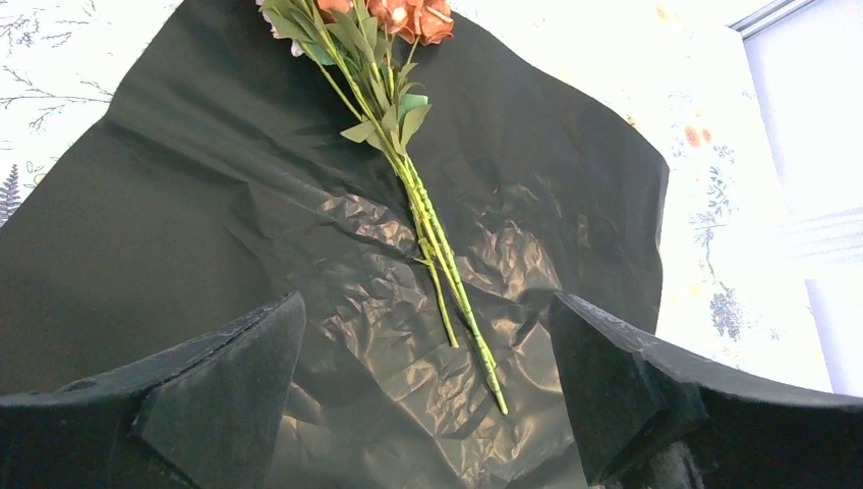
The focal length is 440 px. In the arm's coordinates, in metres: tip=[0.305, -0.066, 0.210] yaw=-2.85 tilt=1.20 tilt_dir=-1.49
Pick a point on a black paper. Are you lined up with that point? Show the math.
Black paper: at (211, 206)
Going straight down, the gripper lands at: (300, 339)
Gap right in the image: about -0.069 m
Gap up in the image: about 0.089 m
Image right, in the arm's axes = (cos(yaw), sin(yaw)) = (cos(-2.85), sin(-2.85)) = (-0.958, -0.287)
Image up, in the arm's axes = (-sin(yaw), cos(yaw)) = (0.287, -0.958)
Move = gap right * image right + gap up * image up = -0.069 * (-0.958, -0.287) + 0.089 * (0.287, -0.958) = (0.092, -0.065) m
Target = tip + move = (0.305, -0.066) + (0.092, -0.065) = (0.397, -0.131) m
Length of the move = sqrt(0.092^2 + (-0.065)^2) = 0.113 m
Lined up (within 0.02 m)? 0.113 >= 0.02, so no
